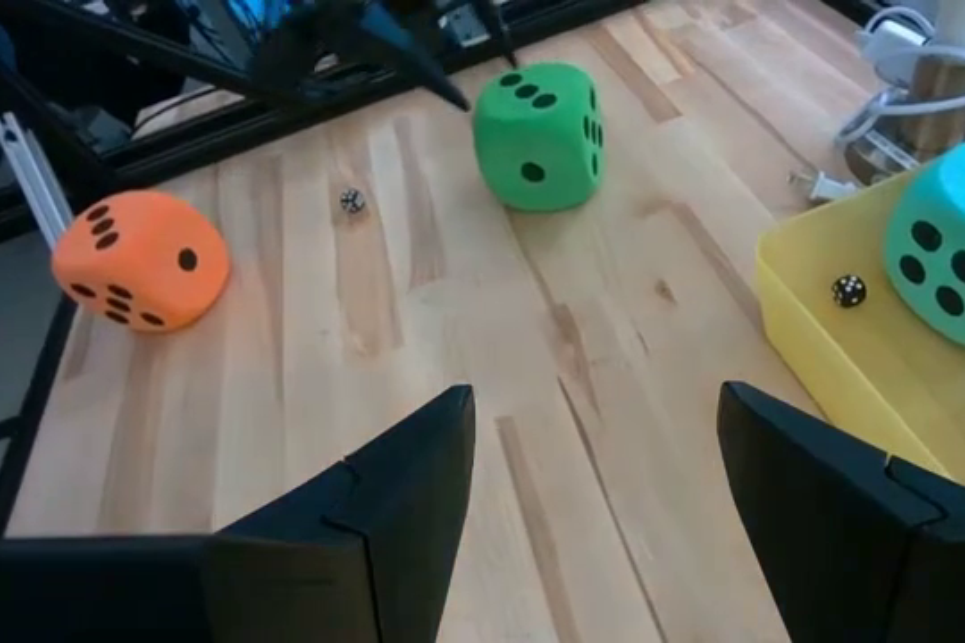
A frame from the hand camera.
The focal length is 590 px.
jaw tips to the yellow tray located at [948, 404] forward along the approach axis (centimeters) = 17
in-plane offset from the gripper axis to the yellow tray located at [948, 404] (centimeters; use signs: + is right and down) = [19, 9]
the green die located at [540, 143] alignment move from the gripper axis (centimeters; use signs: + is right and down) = [-2, -3]
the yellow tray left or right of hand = right
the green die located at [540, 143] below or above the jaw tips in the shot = above
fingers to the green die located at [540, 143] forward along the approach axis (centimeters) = 30
